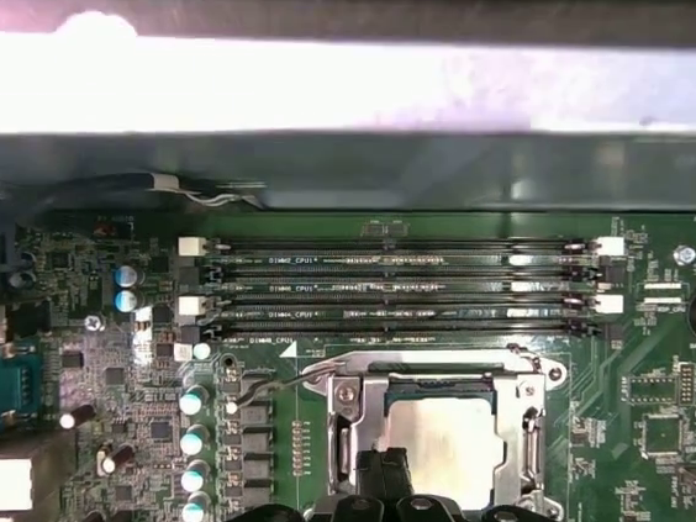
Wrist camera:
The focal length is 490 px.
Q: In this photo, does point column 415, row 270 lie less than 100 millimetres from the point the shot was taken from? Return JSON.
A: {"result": false}
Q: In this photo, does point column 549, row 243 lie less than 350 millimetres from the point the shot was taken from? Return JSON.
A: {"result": true}
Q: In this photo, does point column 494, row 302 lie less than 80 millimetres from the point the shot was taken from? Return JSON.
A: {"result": false}
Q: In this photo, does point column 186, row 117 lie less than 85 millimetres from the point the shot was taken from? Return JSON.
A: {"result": true}
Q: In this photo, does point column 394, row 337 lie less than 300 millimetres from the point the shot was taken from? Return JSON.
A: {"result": true}
